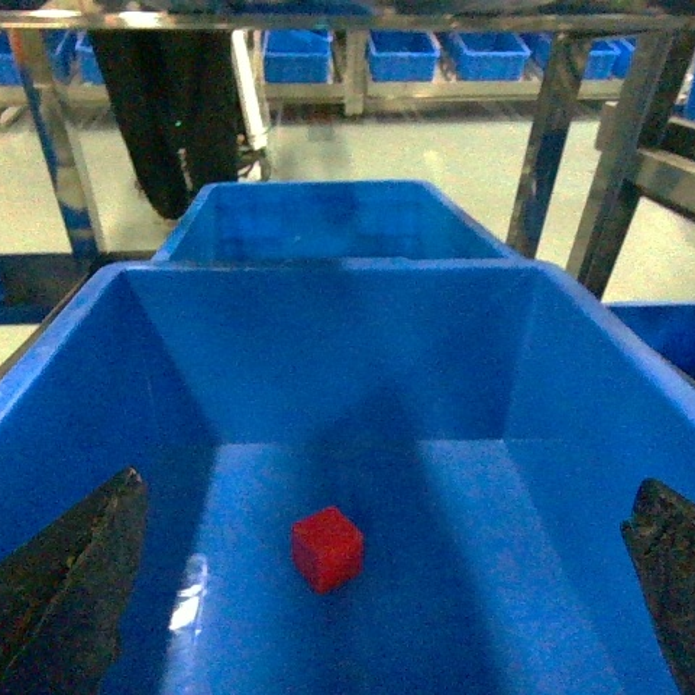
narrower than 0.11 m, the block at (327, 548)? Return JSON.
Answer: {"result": true}
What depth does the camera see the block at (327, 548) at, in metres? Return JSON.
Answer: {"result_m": 0.377}
